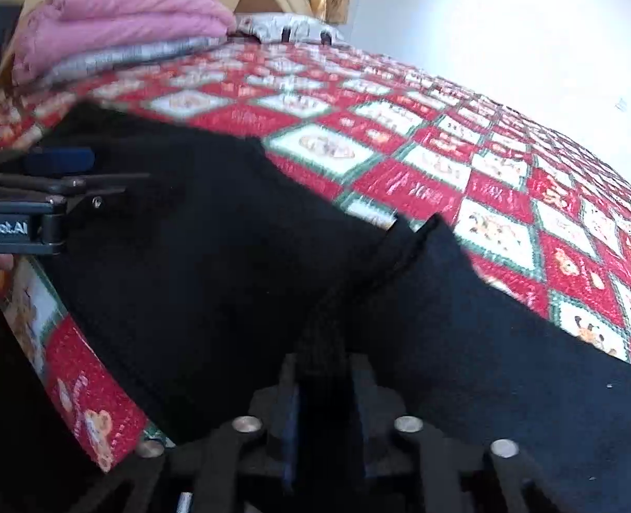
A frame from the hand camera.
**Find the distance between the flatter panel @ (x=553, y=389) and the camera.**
4.8 in

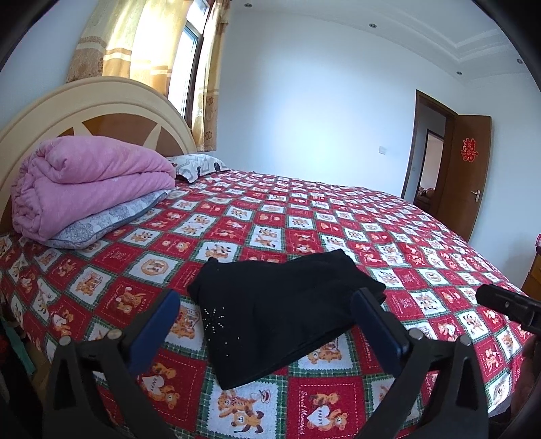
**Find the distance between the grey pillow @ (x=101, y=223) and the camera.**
14.4 in

